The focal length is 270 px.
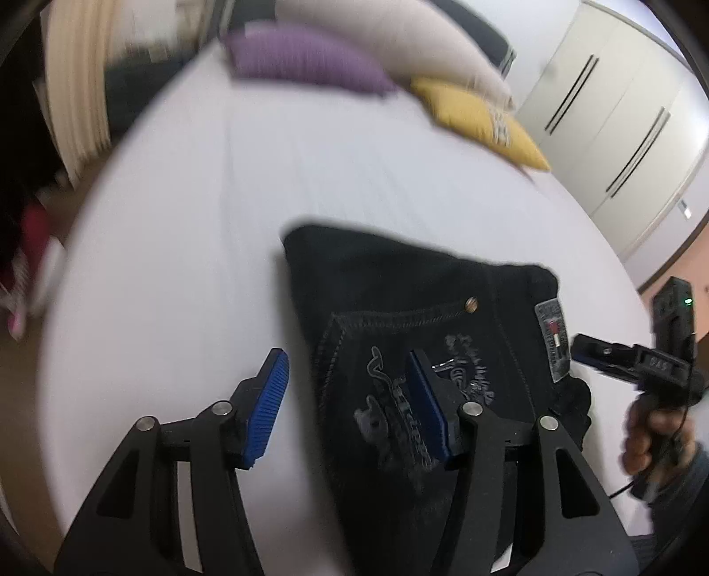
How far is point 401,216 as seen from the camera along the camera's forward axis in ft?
0.927

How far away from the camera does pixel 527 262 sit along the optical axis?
34.6 centimetres

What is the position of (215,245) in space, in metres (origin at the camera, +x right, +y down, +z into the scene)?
(-0.103, -0.033, 0.188)

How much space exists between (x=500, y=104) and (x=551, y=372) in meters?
1.226

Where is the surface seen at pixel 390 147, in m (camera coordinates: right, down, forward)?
(0.063, -0.225, 0.391)

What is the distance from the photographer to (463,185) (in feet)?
1.344

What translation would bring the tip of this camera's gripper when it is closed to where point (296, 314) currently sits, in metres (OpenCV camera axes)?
(-0.035, -0.018, 0.043)

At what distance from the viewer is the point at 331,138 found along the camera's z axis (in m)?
0.339

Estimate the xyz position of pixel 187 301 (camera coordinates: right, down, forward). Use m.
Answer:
(-0.110, 0.008, 0.160)

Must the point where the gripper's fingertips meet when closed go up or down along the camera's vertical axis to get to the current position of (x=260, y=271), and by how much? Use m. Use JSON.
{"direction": "up", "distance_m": 0.046}

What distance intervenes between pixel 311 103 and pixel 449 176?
279mm

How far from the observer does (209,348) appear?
147 mm

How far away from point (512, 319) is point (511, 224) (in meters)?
0.258

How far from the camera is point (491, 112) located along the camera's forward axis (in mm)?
661

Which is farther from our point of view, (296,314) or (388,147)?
(388,147)

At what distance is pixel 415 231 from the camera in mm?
275

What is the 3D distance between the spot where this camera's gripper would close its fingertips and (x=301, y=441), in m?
0.058

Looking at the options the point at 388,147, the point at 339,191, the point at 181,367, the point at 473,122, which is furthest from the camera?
the point at 473,122

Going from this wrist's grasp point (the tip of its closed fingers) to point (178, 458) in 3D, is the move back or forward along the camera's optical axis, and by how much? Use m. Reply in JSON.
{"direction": "back", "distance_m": 0.073}

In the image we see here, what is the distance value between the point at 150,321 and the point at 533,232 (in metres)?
0.582

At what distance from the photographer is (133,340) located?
0.432ft

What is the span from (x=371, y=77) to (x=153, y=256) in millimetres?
645

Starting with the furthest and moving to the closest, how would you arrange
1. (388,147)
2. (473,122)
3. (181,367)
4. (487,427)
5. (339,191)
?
(473,122) > (388,147) > (339,191) > (181,367) > (487,427)

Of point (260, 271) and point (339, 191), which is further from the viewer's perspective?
point (339, 191)

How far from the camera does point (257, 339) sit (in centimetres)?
15.7

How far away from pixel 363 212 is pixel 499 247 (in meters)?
0.205

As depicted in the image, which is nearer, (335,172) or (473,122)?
(335,172)
